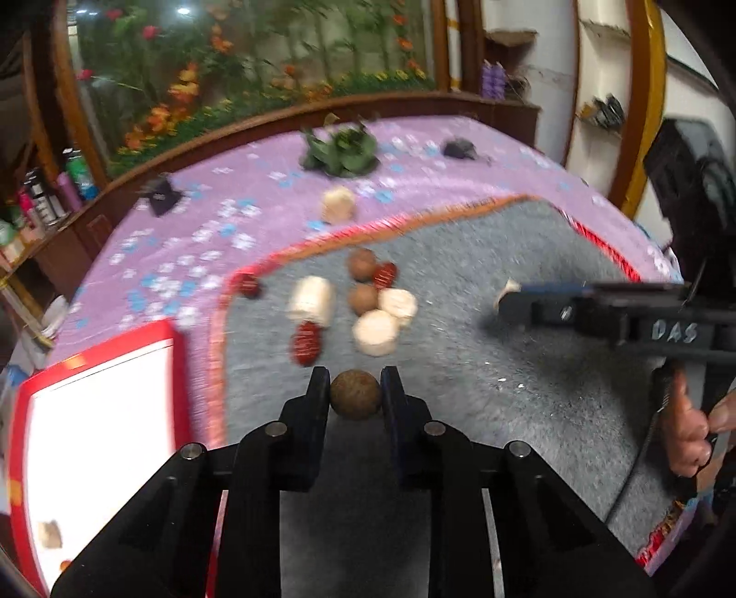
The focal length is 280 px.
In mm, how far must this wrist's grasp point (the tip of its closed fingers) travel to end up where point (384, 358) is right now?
53

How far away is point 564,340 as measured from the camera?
168 millimetres

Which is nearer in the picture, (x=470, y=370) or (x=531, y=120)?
(x=470, y=370)

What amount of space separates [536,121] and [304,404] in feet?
6.093

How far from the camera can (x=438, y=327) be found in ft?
0.627

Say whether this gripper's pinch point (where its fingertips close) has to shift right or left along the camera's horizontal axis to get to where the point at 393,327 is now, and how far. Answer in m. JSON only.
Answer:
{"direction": "right", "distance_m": 0.026}

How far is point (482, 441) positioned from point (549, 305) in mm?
82

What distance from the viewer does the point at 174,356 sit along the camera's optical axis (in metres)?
0.174

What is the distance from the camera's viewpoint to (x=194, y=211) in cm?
38.5

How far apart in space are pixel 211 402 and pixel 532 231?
1.076 ft

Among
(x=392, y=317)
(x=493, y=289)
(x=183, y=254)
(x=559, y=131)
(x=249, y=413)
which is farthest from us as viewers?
(x=559, y=131)

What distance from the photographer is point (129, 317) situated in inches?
9.51

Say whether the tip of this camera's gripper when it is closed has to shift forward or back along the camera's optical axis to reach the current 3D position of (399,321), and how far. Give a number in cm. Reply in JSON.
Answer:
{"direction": "forward", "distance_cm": 5.7}

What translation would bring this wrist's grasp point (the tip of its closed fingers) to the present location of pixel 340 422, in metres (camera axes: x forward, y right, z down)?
(0.022, -0.008, 0.035)

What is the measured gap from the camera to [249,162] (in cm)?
50.3

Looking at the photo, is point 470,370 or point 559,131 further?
point 559,131

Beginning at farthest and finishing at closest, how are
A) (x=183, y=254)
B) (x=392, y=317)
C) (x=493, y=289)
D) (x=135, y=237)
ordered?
(x=135, y=237), (x=183, y=254), (x=493, y=289), (x=392, y=317)

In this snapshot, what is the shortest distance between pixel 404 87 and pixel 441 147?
106.5cm

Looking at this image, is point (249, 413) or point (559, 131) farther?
point (559, 131)

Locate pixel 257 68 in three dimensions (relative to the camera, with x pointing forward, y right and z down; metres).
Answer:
(0.888, -0.429, -1.033)

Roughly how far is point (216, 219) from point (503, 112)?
1.497 meters

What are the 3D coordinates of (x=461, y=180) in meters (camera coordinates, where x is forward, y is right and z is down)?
(0.344, 0.148, -0.166)

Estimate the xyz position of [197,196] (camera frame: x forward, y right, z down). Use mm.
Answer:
(426, -279, -186)

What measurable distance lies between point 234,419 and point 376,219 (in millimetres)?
232

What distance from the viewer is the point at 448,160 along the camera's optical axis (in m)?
0.402

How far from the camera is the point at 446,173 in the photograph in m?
0.362

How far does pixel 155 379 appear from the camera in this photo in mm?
181
